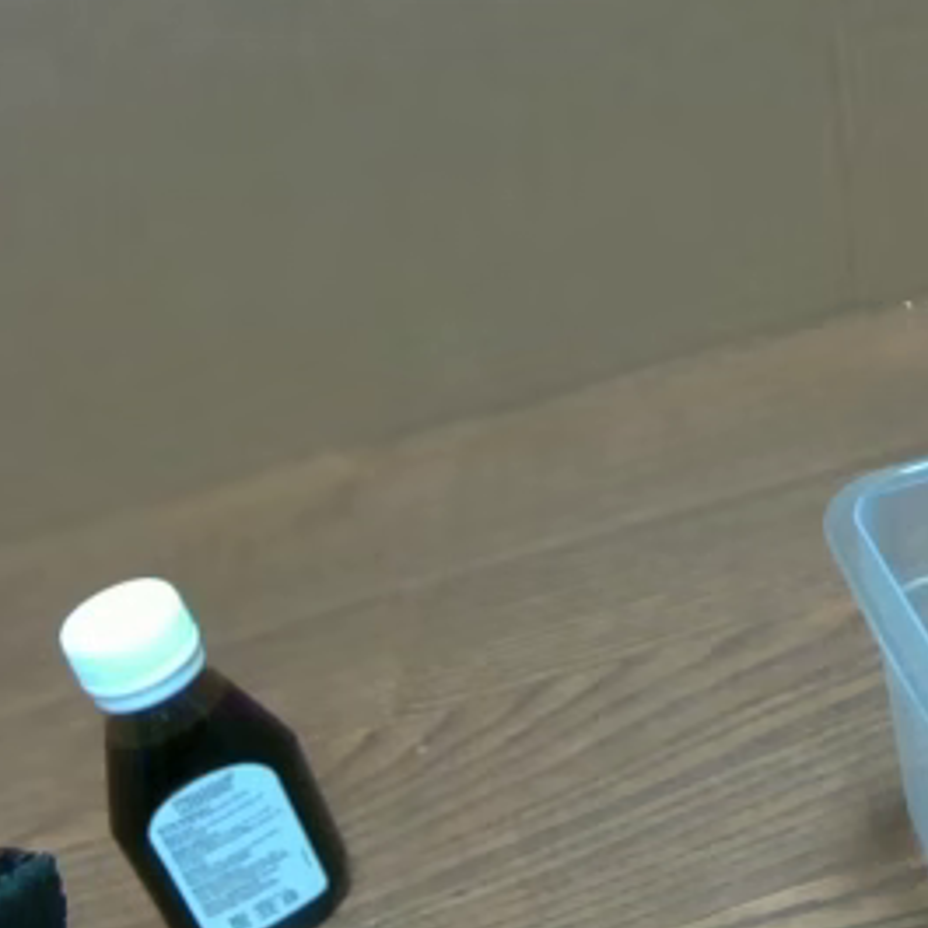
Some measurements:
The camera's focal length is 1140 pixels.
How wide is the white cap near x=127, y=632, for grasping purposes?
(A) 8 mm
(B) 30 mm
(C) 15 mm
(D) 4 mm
(B)
